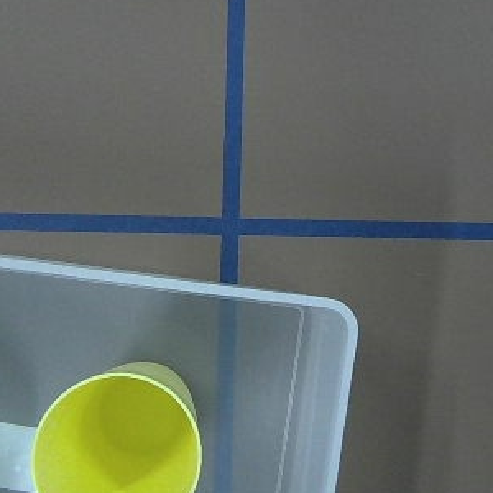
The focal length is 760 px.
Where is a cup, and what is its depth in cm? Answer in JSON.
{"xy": [117, 451], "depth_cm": 41.9}
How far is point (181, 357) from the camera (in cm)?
43.4
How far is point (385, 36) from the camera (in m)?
0.455
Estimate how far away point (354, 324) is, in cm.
34.4
